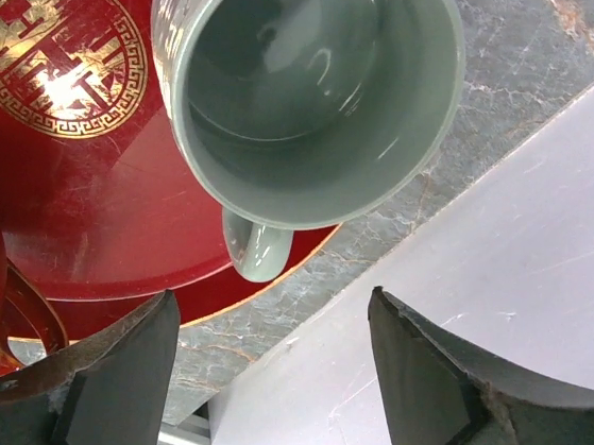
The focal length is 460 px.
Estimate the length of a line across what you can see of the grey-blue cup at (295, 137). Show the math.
Real span ≈ 8.7 cm
Endpoints: (175, 137), (442, 137)
Span in pixels = 442 - 175 = 267 px
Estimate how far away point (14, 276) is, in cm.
23.0
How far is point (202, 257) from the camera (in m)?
0.28
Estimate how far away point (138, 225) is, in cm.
26.0
